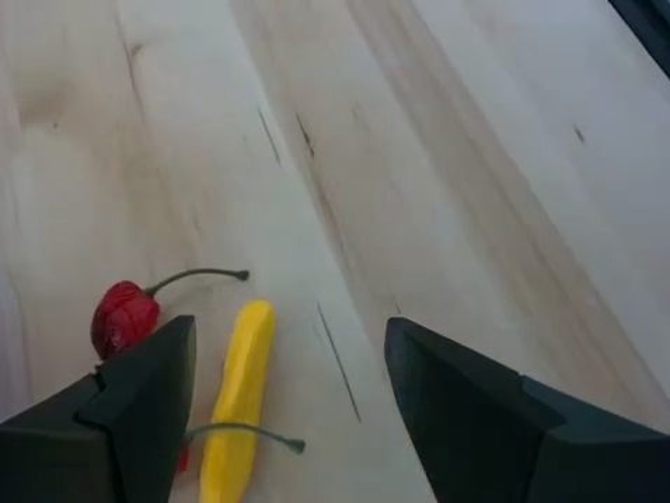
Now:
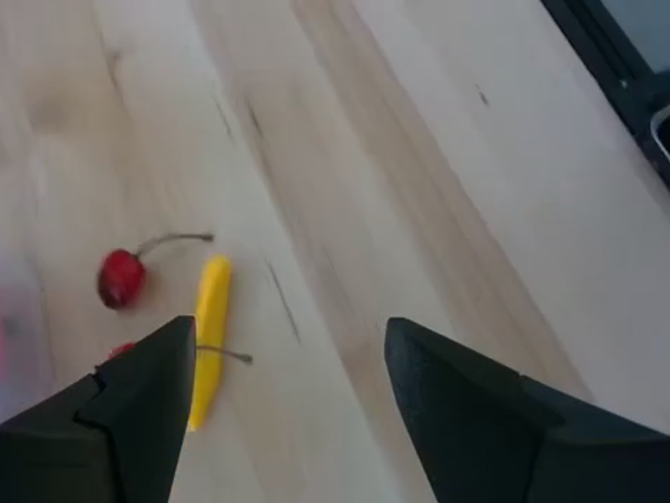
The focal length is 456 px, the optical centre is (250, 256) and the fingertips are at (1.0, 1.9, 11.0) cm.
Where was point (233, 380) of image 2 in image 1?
[275, 470]
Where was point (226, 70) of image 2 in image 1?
[272, 79]
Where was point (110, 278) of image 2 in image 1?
[112, 319]
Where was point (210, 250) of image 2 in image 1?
[246, 291]
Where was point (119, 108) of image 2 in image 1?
[137, 110]
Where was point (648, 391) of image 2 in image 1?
out of view
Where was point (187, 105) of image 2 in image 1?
[222, 114]
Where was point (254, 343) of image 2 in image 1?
[303, 420]
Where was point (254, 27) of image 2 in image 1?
[308, 34]
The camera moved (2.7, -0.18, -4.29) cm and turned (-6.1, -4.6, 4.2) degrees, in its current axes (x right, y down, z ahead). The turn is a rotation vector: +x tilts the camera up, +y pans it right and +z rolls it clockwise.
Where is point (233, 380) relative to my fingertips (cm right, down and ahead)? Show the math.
In image 1: (275, 470)
Lens distortion: small
Without the rotation = (275, 470) rotated by (6.1, 4.6, -4.2) degrees = (324, 411)
Shift in x = 324 - 233 = 91 px
Pixels from centre = 324 - 250 = 74 px
Depth = (focal length · move right - pixels from centre · move ahead) / shift = (456 · 2.7 - 74 · (-4.29)) / 91 = (1231.2 - (-317.46)) / 91 = 1548.66 / 91 = 17.0 cm
Right of the camera = (x - centre x) · depth / focal length = (233 - 250) · 17.0 / 456 = -0.6 cm
Down from the camera = (y - centre y) · depth / focal length = (380 - 256) · 17.0 / 456 = 4.6 cm
From the fingertips = (right, down, depth) - fingertips = (-0.6, 4.6, 17.0) - (1.0, 1.9, 11.0) = (-1.6, 2.7, 6.0) cm
Would the fingertips close on that exact spot? no
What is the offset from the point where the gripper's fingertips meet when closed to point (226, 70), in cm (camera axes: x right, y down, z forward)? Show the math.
In image 1: (272, 79)
Lens distortion: small
Without the rotation = (272, 79) rotated by (6.1, 4.6, -4.2) degrees = (295, 17)
Shift in x = 295 - 226 = 69 px
Pixels from centre = 295 - 250 = 45 px
Depth = (focal length · move right - pixels from centre · move ahead) / shift = (456 · 2.7 - 45 · (-4.29)) / 69 = (1231.2 - (-193.05)) / 69 = 1424.25 / 69 = 20.6 cm
Right of the camera = (x - centre x) · depth / focal length = (226 - 250) · 20.6 / 456 = -1.1 cm
Down from the camera = (y - centre y) · depth / focal length = (70 - 256) · 20.6 / 456 = -8.4 cm
From the fingertips = (right, down, depth) - fingertips = (-1.1, -8.4, 20.6) - (1.0, 1.9, 11.0) = (-2.1, -10.3, 9.6) cm
Would the fingertips close on that exact spot? no
